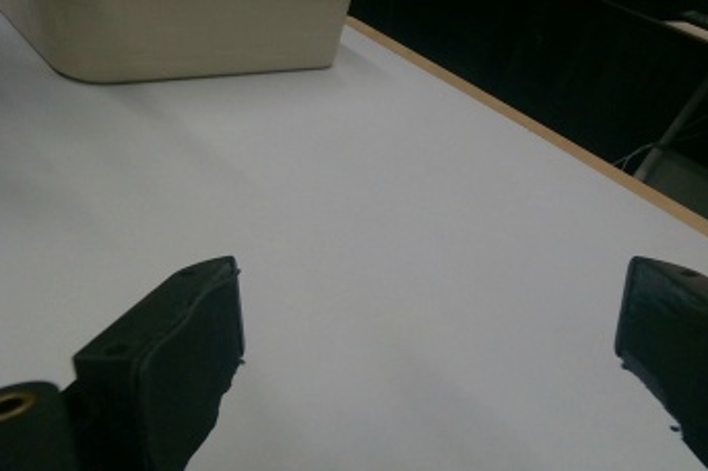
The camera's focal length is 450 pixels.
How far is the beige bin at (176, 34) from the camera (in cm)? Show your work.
Physical span ≈ 23.8 cm
Opposite edges: (29, 41), (337, 41)
Apparent span = 337 - 29 = 308 px
Depth = focal length * physical span / apparent span = 450 * 23.8 / 308 = 34.8 cm
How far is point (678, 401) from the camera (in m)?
0.08
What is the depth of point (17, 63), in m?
0.30
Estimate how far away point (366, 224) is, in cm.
27.3
